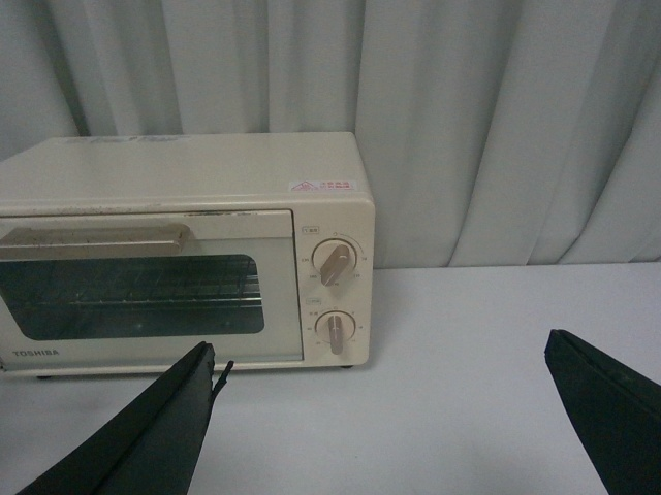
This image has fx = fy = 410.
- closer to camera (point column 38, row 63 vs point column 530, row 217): point column 38, row 63
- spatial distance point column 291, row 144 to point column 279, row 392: 26 centimetres
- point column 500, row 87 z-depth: 44 centimetres
